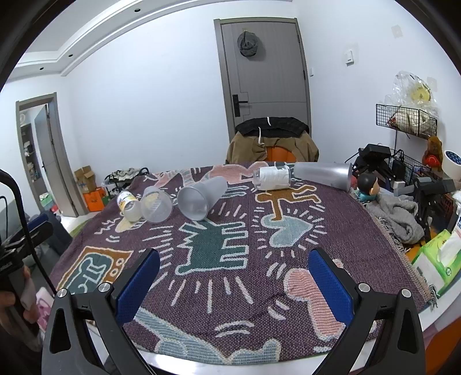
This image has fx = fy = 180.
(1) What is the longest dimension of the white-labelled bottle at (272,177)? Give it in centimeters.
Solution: 10.8 cm.
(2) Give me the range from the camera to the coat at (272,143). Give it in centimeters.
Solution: 111.7 cm.
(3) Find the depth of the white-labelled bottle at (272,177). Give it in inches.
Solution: 18.7 in.
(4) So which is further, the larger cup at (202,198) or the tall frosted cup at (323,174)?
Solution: The tall frosted cup.
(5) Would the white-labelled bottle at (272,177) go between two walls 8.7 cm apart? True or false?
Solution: True.
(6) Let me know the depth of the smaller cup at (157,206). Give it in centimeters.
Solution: 41.0 cm.
